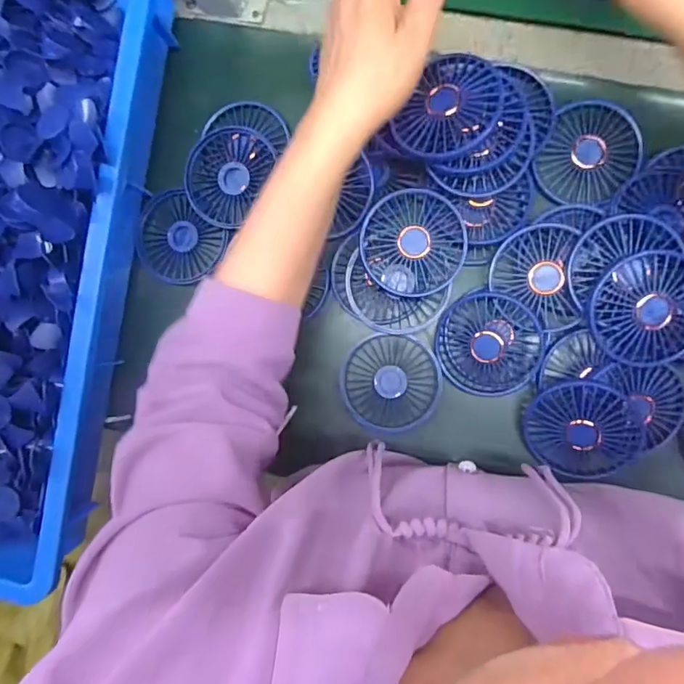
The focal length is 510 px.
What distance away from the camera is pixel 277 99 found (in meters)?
0.524

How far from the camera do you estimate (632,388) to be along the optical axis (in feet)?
1.364

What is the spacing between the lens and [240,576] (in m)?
0.240

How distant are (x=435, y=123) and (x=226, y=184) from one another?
0.620ft

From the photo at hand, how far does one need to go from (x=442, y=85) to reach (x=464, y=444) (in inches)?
11.72

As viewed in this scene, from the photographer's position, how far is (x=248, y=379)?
350 mm

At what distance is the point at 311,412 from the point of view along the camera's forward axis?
0.487 m

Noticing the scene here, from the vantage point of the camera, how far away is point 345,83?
1.014 feet

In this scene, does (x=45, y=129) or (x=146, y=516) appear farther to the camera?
(x=45, y=129)

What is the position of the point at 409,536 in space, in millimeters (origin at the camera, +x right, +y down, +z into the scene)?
(37, 108, 282)

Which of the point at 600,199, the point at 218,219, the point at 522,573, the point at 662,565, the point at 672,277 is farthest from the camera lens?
the point at 218,219

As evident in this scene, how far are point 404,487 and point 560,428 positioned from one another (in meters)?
0.168

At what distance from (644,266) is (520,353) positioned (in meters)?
0.114

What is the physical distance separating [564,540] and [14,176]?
1.514 feet

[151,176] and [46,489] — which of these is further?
[151,176]

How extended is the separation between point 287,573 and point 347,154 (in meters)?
0.245

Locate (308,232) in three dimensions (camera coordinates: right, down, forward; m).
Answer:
(-0.023, -0.075, 0.347)

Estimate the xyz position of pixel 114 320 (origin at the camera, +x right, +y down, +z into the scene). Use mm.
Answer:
(-205, -19, 459)

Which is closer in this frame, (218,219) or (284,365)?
(284,365)

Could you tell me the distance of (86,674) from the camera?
194mm

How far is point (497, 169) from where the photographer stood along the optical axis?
405 millimetres

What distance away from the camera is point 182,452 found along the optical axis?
0.306 m

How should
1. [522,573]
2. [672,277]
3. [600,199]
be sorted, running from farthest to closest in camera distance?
[600,199], [672,277], [522,573]
